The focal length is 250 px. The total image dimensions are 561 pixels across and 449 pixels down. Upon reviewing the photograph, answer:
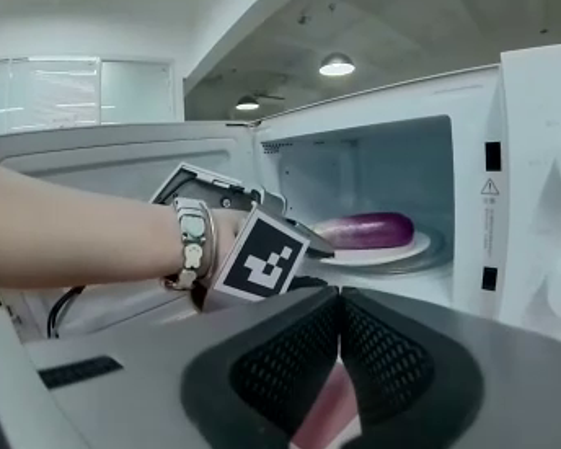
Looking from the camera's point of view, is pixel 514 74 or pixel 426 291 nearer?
pixel 514 74

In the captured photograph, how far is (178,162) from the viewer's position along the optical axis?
1.034 feet

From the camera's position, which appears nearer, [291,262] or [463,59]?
[291,262]

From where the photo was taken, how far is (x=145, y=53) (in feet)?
8.328

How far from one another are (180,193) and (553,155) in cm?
28.3

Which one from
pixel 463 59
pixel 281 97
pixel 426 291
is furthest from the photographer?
pixel 281 97

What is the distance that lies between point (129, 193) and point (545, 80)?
396mm

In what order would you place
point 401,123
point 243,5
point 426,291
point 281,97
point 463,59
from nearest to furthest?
1. point 401,123
2. point 426,291
3. point 243,5
4. point 463,59
5. point 281,97

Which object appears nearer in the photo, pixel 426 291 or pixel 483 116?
pixel 483 116

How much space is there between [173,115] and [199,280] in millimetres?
3398

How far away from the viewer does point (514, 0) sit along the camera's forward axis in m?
1.443

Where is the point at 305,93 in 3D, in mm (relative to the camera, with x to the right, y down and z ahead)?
(489, -3025, 5200)

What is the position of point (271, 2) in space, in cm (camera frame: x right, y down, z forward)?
(-16.3, -159.0, 137.7)

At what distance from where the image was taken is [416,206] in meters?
0.444

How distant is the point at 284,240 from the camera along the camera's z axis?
171 mm

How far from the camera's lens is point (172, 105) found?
292.3 centimetres

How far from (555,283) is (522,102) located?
12.6 cm

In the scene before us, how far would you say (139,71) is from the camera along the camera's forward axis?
259.5 cm

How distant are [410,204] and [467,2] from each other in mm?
3909

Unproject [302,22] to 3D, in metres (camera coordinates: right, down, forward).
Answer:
(0.170, -2.901, 2.825)

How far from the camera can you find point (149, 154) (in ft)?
0.944

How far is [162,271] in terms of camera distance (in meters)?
0.167

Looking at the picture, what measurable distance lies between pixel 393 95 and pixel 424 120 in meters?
0.037
